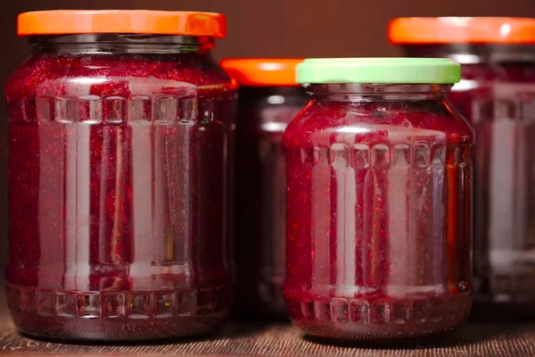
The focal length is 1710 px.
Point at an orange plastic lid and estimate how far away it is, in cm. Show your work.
Location: (121, 22)
Opposite edges: (20, 20), (225, 22)
Size in pixels = √((225 − 20)² + (22 − 20)²) = 205 px
True size ≈ 8.6 cm
Depth = focal length × true size ÷ size in pixels = 1710 × 8.6 ÷ 205 = 71.7 cm
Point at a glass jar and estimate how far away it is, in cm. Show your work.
Location: (118, 177)
Opposite edges: (112, 340), (123, 11)
Size in pixels = √((123 − 112)² + (340 − 11)²) = 329 px
True size ≈ 13.9 cm
Depth = focal length × true size ÷ size in pixels = 1710 × 13.9 ÷ 329 = 72.2 cm
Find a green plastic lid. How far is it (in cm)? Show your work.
Location: (378, 70)
Opposite edges: (296, 70), (460, 70)
Size in pixels = 460 − 296 = 164 px
True size ≈ 6.8 cm
Depth = focal length × true size ÷ size in pixels = 1710 × 6.8 ÷ 164 = 70.9 cm
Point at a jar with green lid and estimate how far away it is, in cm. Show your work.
Location: (378, 200)
Opposite edges: (378, 58), (378, 339)
Size in pixels = 339 − 58 = 281 px
True size ≈ 11.7 cm
Depth = focal length × true size ÷ size in pixels = 1710 × 11.7 ÷ 281 = 71.2 cm
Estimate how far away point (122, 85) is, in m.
0.71
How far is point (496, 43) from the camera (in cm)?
76.2
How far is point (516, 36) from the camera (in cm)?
76.0
